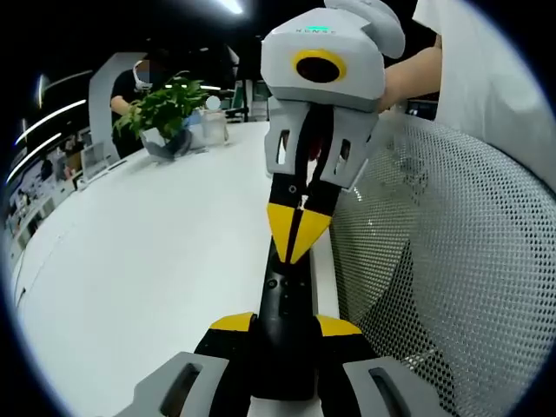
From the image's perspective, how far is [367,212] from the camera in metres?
0.202

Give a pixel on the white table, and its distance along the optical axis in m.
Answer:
(148, 252), 0.171 m

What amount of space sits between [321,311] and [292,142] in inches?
5.03

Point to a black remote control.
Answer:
[283, 295]

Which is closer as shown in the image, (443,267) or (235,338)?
(235,338)

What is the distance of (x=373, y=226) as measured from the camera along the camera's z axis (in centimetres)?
18.8

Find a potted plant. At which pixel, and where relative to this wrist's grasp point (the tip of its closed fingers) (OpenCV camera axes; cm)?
[165, 109], offset (-40.9, -43.5, 29.8)

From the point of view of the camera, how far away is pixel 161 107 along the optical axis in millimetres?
404

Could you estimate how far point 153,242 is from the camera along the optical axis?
18.5cm

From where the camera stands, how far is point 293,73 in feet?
0.268

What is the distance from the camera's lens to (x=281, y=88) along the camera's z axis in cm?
9.5

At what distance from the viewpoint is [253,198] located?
0.271 metres

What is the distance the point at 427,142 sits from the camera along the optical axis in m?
0.141

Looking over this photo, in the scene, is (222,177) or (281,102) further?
(222,177)

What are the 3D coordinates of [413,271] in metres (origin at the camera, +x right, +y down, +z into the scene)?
(0.112, 0.042, 0.134)

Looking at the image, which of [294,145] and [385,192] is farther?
[385,192]

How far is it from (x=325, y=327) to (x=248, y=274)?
3.71 inches

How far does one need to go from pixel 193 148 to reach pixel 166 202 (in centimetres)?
40.0

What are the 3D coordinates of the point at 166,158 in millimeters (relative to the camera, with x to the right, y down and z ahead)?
(-386, -209, 461)

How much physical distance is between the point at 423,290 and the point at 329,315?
0.085 m
